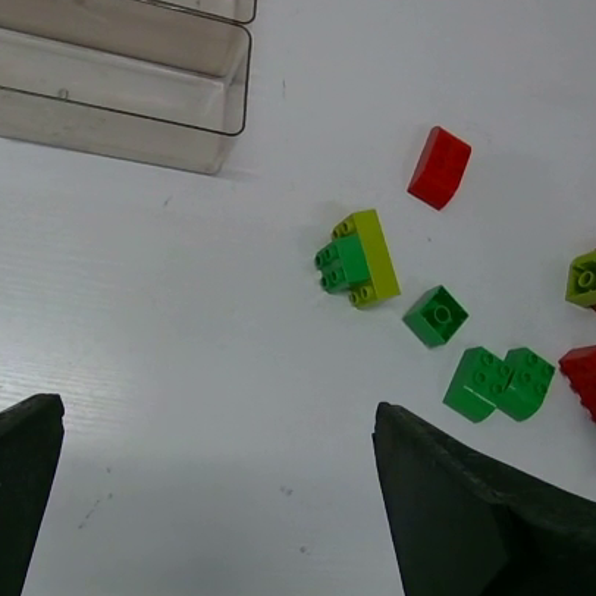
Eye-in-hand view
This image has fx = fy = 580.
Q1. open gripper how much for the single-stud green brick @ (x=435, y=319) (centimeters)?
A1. 3.9 centimeters.

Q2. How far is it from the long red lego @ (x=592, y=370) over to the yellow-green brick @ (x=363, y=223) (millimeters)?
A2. 216 millimeters.

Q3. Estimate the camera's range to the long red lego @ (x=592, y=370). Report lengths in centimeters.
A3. 43.9 centimeters.

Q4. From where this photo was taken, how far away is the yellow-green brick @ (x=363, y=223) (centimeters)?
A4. 39.9 centimeters.

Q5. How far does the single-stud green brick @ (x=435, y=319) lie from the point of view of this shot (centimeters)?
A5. 41.4 centimeters.

